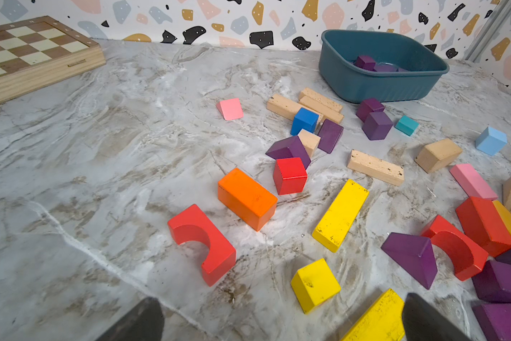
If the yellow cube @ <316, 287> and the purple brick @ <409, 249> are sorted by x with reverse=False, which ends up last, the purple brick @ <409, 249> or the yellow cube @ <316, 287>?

The purple brick.

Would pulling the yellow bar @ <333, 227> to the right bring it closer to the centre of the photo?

No.

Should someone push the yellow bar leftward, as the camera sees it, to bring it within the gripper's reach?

Yes.

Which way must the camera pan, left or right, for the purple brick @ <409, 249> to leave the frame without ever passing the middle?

Left.

